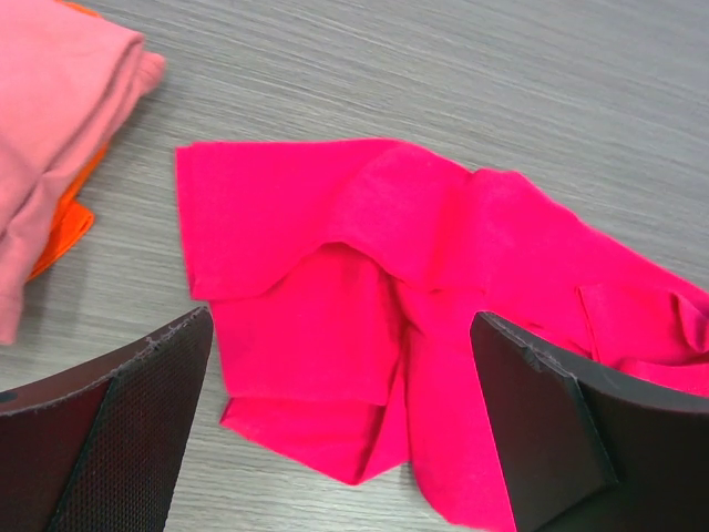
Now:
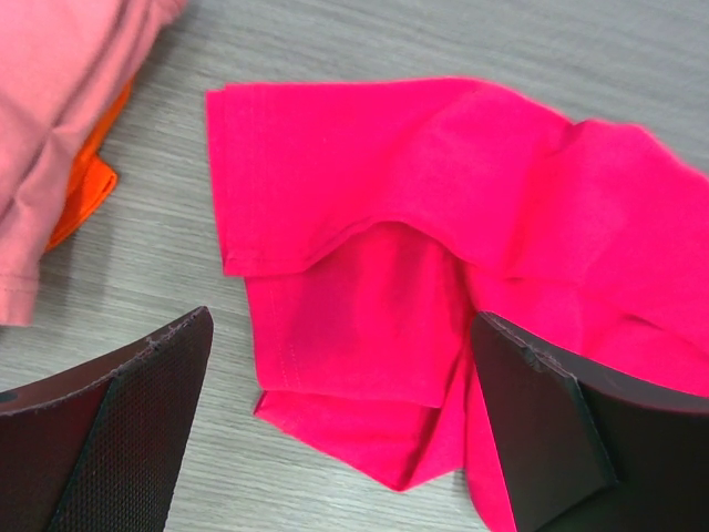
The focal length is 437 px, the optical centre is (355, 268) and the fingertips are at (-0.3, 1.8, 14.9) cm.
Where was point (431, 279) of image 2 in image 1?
[369, 297]
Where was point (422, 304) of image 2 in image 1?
[364, 316]
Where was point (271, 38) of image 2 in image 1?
[229, 107]
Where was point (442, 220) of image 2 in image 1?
[375, 243]
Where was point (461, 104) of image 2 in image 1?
[385, 158]
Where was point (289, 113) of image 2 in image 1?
[246, 165]
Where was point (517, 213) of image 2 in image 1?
[434, 240]
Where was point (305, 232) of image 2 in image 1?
[262, 260]
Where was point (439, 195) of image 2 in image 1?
[371, 224]
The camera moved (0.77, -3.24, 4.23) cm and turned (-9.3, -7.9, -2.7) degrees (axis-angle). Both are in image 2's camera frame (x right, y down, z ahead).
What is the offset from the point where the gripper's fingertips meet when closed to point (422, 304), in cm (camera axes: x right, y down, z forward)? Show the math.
In image 1: (364, 316)
Lens distortion: small
Corrected for the turn = (364, 316) rotated by (9.3, 7.9, 2.7) degrees = (424, 247)
Shift in y = 247 - 304 = -57 px
Pixels from centre = 247 - 268 = -21 px
Depth = (focal length * move down - pixels from centre * move ahead) / shift = (437 * (-3.24) - (-21) * 4.23) / (-57) = (-1415.88 - (-88.83)) / (-57) = -1327.05 / (-57) = 23.3 cm
Right of the camera = (x - centre x) * depth / focal length = (422 - 355) * 23.3 / 437 = 3.6 cm
Down from the camera = (y - centre y) * depth / focal length = (304 - 268) * 23.3 / 437 = 1.9 cm
From the fingertips = (right, down, depth) - fingertips = (3.6, 1.9, 23.3) - (-0.3, 1.8, 14.9) = (3.9, 0.1, 8.4) cm
Between the fingers? no
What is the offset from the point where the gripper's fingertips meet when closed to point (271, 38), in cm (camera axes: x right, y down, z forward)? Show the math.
In image 1: (229, 107)
Lens distortion: small
Corrected for the turn = (229, 107) rotated by (9.3, 7.9, 2.7) degrees = (295, 22)
Shift in x = 295 - 271 = 24 px
Pixels from centre = 295 - 355 = -60 px
Depth = (focal length * move right - pixels from centre * move ahead) / shift = (437 * 0.77 - (-60) * 4.23) / 24 = (336.49 - (-253.8)) / 24 = 590.29 / 24 = 24.6 cm
Right of the camera ~ -4.8 cm
Down from the camera ~ -13.1 cm
From the fingertips = (right, down, depth) - fingertips = (-4.8, -13.1, 24.6) - (-0.3, 1.8, 14.9) = (-4.5, -14.9, 9.7) cm
Between the fingers? no
